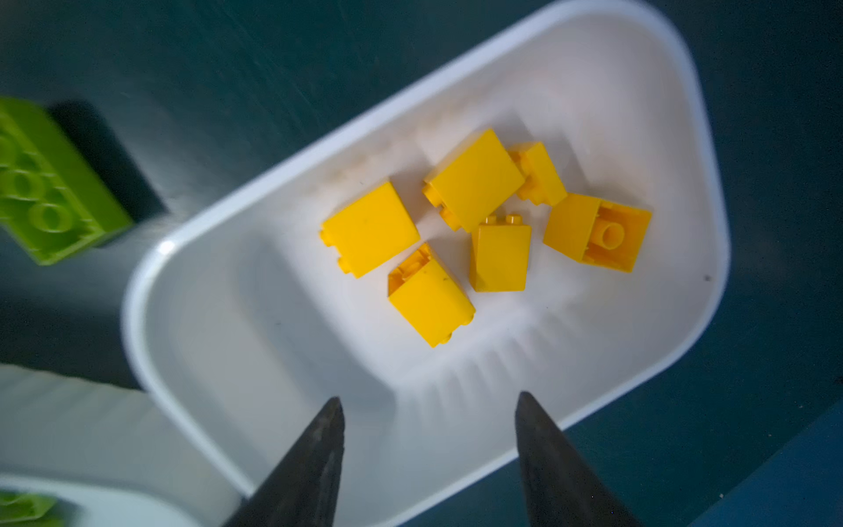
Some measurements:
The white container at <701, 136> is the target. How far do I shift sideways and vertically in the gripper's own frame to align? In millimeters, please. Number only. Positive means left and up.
[-115, 69]
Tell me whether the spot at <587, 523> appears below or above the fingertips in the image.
below
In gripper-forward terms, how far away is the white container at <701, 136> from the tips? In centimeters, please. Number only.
6.3
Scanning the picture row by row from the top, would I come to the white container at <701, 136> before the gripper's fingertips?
yes
